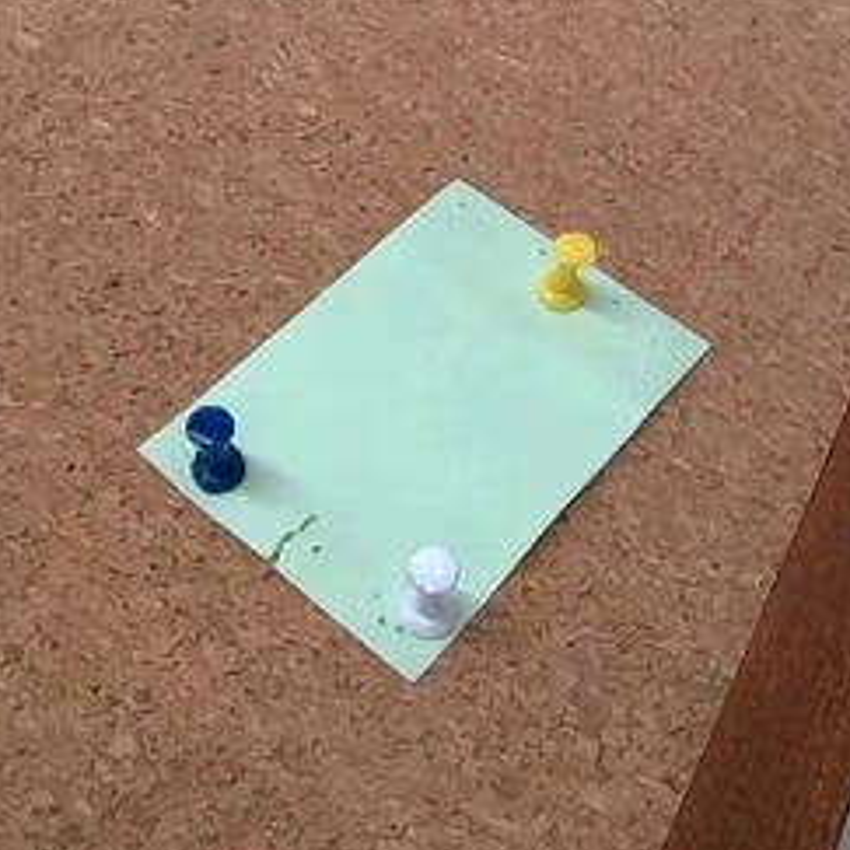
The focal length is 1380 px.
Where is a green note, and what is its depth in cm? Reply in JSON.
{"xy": [435, 414], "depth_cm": 20.2}
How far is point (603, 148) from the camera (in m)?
0.24
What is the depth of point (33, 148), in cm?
23.2
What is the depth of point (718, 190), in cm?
23.5
